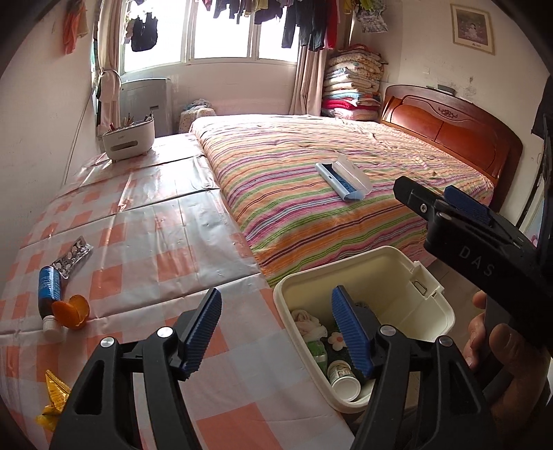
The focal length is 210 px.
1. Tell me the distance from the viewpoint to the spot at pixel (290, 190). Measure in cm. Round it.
Roughly 42 cm
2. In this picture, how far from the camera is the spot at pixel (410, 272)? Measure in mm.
Roughly 275 mm
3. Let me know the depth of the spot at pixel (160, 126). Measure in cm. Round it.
Roughly 162 cm
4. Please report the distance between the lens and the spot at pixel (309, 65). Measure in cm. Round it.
Roughly 206 cm
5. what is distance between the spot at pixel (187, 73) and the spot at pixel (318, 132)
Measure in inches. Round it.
Roughly 80 in
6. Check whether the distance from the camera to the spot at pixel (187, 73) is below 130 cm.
No
